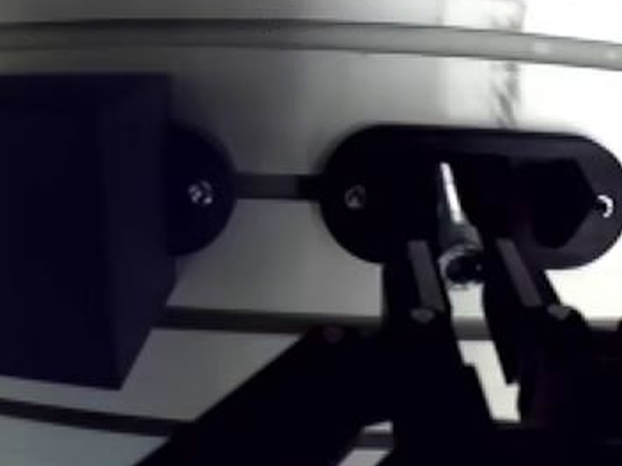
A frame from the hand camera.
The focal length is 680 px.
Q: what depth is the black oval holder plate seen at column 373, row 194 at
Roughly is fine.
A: 21 cm
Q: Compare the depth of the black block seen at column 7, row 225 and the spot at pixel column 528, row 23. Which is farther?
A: The spot at pixel column 528, row 23
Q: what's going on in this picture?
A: a dark two-fingered gripper is at a small shiny metal piece, over a black rounded plate with screws on a pale surface, with a big dark box off to the left.
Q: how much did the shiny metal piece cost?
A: can't tell from a photo
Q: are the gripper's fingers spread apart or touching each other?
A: they're spread apart, with a gap between them.
